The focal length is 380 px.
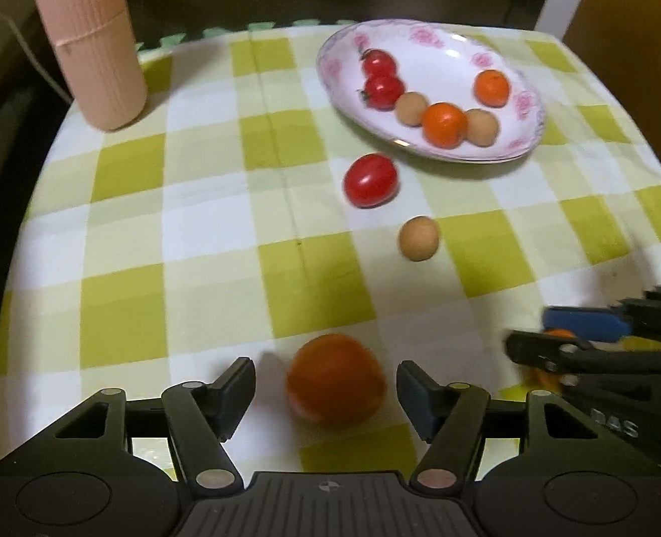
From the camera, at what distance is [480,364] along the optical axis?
0.625 feet

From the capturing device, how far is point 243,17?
314mm

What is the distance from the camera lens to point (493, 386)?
0.185m

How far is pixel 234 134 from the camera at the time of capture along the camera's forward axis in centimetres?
25.1

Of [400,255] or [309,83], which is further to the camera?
[309,83]

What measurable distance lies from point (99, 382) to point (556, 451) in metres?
0.200

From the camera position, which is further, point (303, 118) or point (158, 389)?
point (303, 118)

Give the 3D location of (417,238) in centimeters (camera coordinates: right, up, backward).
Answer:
(4.8, 1.7, -20.4)

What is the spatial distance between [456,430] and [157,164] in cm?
24.2

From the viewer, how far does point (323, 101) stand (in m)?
0.273

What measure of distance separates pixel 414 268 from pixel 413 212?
0.132 feet

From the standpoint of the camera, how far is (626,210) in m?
0.251

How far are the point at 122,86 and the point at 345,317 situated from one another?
0.226 meters

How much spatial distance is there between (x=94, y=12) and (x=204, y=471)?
0.826ft

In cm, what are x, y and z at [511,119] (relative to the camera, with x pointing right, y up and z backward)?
(14.8, 12.3, -26.5)

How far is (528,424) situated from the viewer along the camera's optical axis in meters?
0.074

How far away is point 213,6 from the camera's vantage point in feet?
0.968

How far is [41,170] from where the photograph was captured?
8.93 inches

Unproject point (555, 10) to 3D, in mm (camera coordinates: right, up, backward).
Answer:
(572, 666, -658)

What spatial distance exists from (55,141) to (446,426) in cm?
33.9

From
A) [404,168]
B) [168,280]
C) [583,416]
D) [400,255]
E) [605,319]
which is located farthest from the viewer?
[404,168]

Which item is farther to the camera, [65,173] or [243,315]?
[65,173]

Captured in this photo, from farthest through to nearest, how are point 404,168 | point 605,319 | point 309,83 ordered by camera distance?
point 309,83, point 404,168, point 605,319
